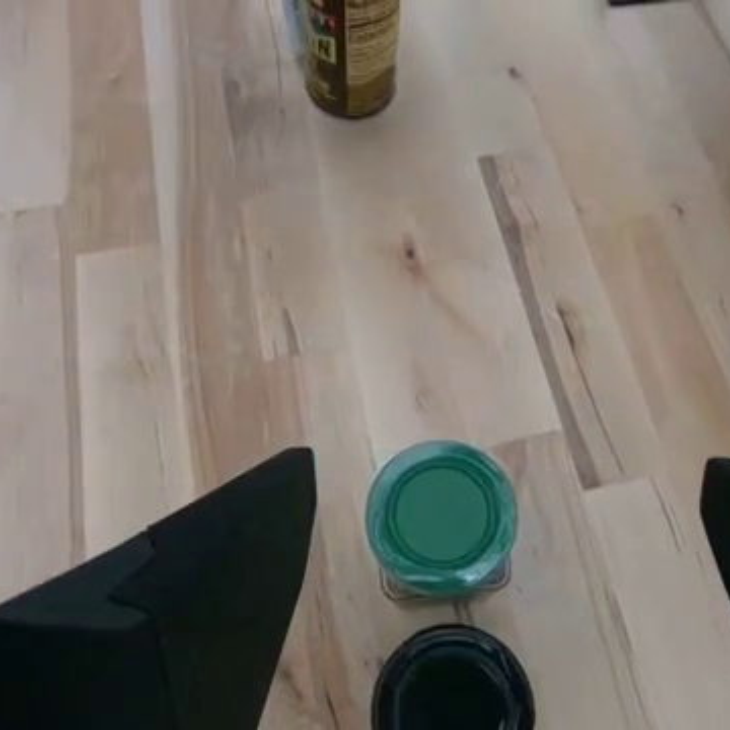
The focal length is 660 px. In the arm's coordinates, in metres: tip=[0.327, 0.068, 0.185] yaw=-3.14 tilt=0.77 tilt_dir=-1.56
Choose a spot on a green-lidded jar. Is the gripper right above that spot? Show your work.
Green-lidded jar: pixel (441, 512)
Spot straight below the gripper: (489, 556)
Offset right in the image ≈ -0.014 m
Offset up in the image ≈ 0.013 m
Image right, in the arm's axes = (cos(yaw), sin(yaw)) = (cos(-3.14), sin(-3.14)) = (-1.000, -0.002)
Image up, in the arm's axes = (-sin(yaw), cos(yaw)) = (0.002, -1.000)
Move = offset right × image right + offset up × image up = -0.014 × (-1.000, -0.002) + 0.013 × (0.002, -1.000) = (0.014, -0.013) m
Goal = tip + move = (0.327, 0.068) + (0.014, -0.013) = (0.341, 0.055) m
Distance to move = √(0.014² + (-0.013)²) = 0.019 m
Lined up (within 0.02 m)? 0.019 < 0.02, so yes
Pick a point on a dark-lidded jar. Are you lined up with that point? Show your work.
Dark-lidded jar: pixel (453, 686)
Spot straight below the gripper: (489, 556)
Offset right in the image ≈ -0.010 m
Offset up in the image ≈ -0.034 m
Image right, in the arm's axes = (cos(yaw), sin(yaw)) = (cos(-3.14), sin(-3.14)) = (-1.000, -0.002)
Image up, in the arm's axes = (-sin(yaw), cos(yaw)) = (0.002, -1.000)
Move = offset right × image right + offset up × image up = -0.010 × (-1.000, -0.002) + (-0.034) × (0.002, -1.000) = (0.010, 0.034) m
Goal = tip + move = (0.327, 0.068) + (0.010, 0.034) = (0.337, 0.102) m
Distance to move = √(0.010² + 0.034²) = 0.035 m
Lined up (within 0.02 m)? 0.035 ≥ 0.02, so no
